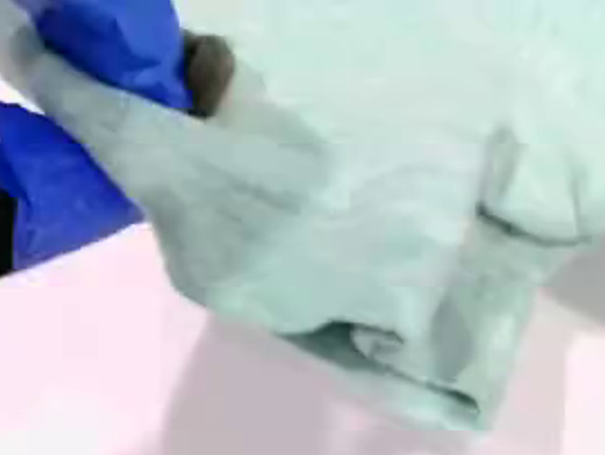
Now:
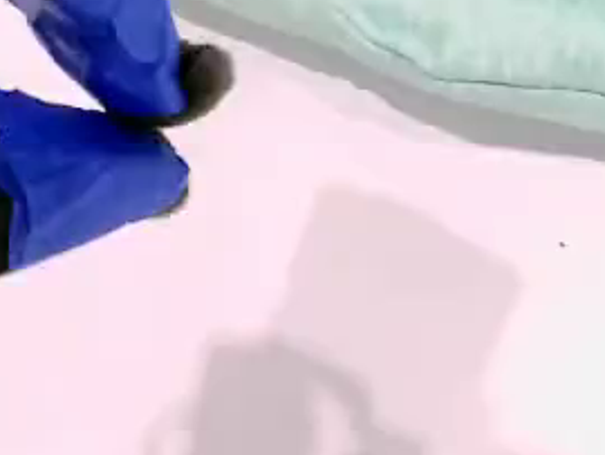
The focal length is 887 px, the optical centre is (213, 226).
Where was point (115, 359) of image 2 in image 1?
out of view
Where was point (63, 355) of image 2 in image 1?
out of view
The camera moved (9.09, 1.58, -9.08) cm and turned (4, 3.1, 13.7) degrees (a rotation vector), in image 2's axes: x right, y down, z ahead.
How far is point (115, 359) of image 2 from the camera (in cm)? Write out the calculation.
Same point in image 1: out of view, so can't triangulate
Depth by eye ≈ 21.3 cm
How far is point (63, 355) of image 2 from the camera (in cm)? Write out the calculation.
Same point in image 1: out of view, so can't triangulate
Depth by eye ≈ 22.2 cm
